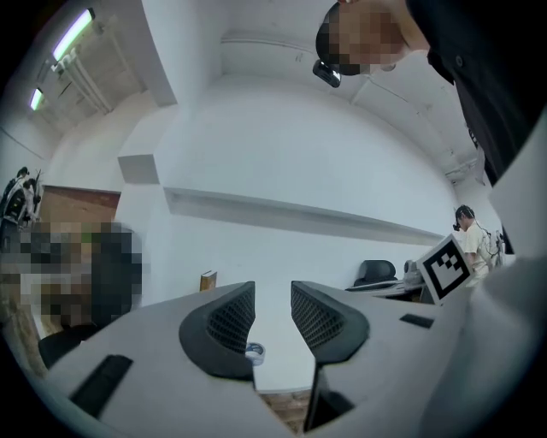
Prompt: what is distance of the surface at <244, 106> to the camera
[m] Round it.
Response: 0.90 m

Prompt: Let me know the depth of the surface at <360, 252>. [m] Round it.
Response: 0.95 m

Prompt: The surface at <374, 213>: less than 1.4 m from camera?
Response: yes

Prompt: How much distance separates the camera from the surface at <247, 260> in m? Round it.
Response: 0.83 m

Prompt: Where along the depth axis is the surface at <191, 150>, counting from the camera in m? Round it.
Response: 0.75 m

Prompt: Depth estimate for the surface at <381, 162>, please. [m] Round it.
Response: 1.02 m

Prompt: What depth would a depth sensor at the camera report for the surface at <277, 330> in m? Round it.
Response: 0.75 m

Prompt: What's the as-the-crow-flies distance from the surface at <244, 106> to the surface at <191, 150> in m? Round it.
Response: 0.61 m

